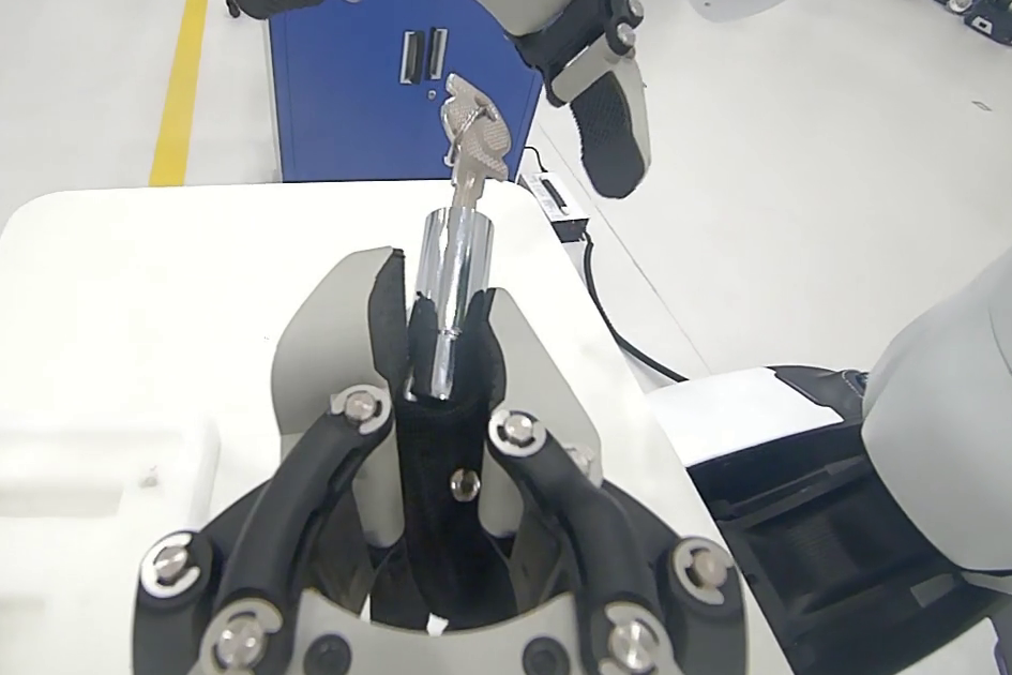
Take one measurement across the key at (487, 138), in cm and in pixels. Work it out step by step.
True span ≈ 1.8 cm
Edges: (450, 142), (510, 136)
Apparent span = sqrt((510 - 450)^2 + (142 - 136)^2) = 60 px
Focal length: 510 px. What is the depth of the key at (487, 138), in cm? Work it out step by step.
Depth = focal length * true span / apparent span = 510 * 1.8 / 60 = 15.3 cm
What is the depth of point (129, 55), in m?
1.993
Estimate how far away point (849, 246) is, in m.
1.937
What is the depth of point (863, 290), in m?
1.775
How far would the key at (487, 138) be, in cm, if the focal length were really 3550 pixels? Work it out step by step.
Depth = focal length * true span / apparent span = 3550 * 1.8 / 60 = 106.5 cm
